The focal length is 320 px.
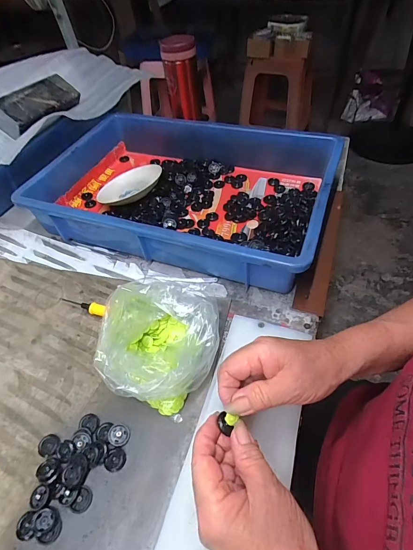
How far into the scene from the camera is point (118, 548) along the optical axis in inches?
10.30

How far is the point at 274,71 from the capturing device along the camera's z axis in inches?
53.41

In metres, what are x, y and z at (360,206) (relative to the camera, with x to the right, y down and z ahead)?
(0.660, -0.291, 1.369)

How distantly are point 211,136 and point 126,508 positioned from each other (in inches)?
21.30

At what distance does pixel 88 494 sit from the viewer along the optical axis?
0.286m

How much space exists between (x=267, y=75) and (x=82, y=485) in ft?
5.145

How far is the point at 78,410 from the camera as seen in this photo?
336mm

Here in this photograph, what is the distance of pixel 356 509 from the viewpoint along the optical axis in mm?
237

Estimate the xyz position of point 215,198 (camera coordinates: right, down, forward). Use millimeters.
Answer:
(15, -128, 536)

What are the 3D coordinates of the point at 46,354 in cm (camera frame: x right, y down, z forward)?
(-19.0, 9.5, 37.9)

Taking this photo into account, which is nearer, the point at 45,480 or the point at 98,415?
the point at 45,480

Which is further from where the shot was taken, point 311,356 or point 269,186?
point 269,186

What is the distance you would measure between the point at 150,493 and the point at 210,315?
0.574 feet

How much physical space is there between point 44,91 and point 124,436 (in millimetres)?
586

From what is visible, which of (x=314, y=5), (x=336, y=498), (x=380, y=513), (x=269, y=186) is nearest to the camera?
(x=380, y=513)

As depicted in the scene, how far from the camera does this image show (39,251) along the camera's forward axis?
49.0 cm

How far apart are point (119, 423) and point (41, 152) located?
0.517 metres

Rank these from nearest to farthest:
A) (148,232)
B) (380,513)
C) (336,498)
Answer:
(380,513)
(336,498)
(148,232)

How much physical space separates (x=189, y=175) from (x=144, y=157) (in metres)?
0.131

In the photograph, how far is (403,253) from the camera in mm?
1218

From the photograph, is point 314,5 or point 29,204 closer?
point 29,204

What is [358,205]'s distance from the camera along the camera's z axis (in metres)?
1.375

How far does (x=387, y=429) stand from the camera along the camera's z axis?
23.5cm
